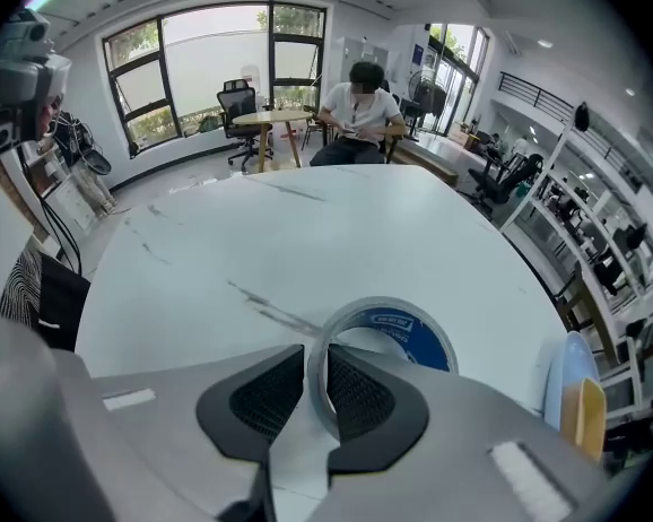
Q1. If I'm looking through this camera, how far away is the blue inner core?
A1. roughly 12.0 centimeters

